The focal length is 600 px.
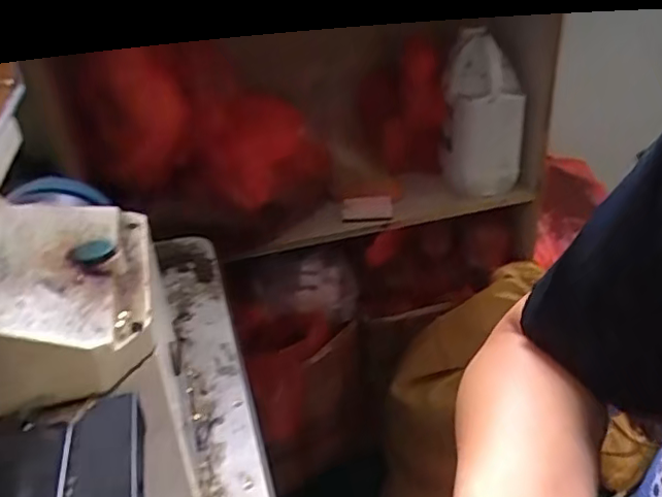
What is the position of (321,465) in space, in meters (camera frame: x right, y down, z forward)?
(-0.021, 0.456, 1.268)

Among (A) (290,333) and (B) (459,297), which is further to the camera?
(B) (459,297)

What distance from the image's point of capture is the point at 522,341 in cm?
36.4

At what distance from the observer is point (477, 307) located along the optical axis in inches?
41.12

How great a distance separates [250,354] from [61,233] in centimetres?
67.0

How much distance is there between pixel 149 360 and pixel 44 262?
0.291 ft

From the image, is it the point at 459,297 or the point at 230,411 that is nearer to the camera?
the point at 230,411

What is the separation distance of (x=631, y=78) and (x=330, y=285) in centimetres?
74.2

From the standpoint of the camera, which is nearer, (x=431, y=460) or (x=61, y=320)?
(x=61, y=320)

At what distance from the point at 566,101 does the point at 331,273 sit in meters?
0.56

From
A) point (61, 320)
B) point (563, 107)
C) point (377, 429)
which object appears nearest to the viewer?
point (61, 320)

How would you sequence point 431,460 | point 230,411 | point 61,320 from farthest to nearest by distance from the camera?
1. point 431,460
2. point 230,411
3. point 61,320

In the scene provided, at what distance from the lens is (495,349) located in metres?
0.38

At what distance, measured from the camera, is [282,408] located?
1095mm

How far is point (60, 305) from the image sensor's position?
332 millimetres

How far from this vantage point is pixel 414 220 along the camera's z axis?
1212 millimetres

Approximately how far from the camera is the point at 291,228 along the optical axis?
109.1cm

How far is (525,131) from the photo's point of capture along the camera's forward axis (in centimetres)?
119.0

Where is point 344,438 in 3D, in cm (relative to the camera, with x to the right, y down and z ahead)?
(3.0, 41.5, 131.5)

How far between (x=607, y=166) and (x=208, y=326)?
38.22 inches

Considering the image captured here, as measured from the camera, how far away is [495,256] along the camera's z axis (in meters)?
1.35

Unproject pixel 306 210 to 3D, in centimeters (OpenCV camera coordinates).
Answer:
(-4.5, -7.0, 112.7)

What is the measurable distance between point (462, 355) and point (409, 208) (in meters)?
0.32
